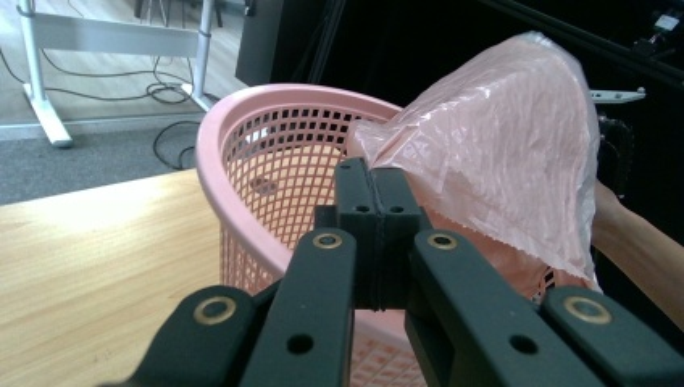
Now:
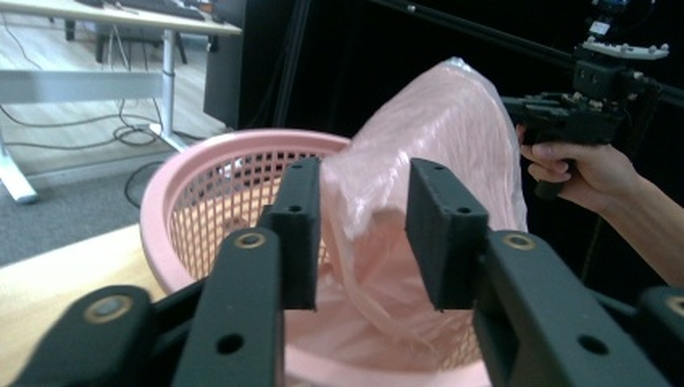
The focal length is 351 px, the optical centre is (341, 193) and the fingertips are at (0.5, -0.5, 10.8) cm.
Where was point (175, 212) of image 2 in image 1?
[223, 154]
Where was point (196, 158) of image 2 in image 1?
[243, 104]
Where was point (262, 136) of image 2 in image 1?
[308, 91]
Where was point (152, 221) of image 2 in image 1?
[210, 158]
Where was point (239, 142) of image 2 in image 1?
[286, 95]
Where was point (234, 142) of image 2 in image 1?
[280, 93]
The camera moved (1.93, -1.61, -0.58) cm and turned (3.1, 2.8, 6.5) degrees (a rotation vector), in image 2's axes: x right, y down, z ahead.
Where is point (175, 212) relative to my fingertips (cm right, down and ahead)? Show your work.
In image 1: (223, 154)
Lens distortion: small
Without the rotation = (223, 154) rotated by (-3.1, -2.8, -6.5) degrees = (201, 187)
Parallax in x = 201 − 175 = 26 px
Pixels from centre = 201 − 341 = -140 px
Depth = (focal length × move right − pixels from centre × move ahead) ÷ parallax = (351 × 1.93 − (-140) × (-0.58)) ÷ 26 = (677.43 − 81.2) ÷ 26 = 596.23 ÷ 26 = 22.9 cm
Right of the camera ≈ -11.0 cm
Down from the camera ≈ 1.2 cm
Offset = (right, down, depth) − fingertips = (-11.0, 1.2, 22.9) − (0.5, -0.5, 10.8) = (-11.5, 1.7, 12.1) cm
Between the fingers? no
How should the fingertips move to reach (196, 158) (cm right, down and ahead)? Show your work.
In image 1: (243, 104)
Lens distortion: small
Without the rotation = (243, 104) rotated by (-3.1, -2.8, -6.5) degrees = (217, 135)
Parallax in y = 135 − 158 = -23 px
Pixels from centre = 135 − 193 = -58 px
Depth = (focal length × move down − pixels from centre × move ahead) ÷ parallax = (351 × (-1.61) − (-58) × (-0.58)) ÷ (-23) = (-565.11 − 33.64) ÷ (-23) = -598.75 ÷ (-23) = 26.0 cm
Right of the camera ≈ -10.9 cm
Down from the camera ≈ -2.6 cm
Offset = (right, down, depth) − fingertips = (-10.9, -2.6, 26.0) − (0.5, -0.5, 10.8) = (-11.4, -2.1, 15.2) cm
Between the fingers? no
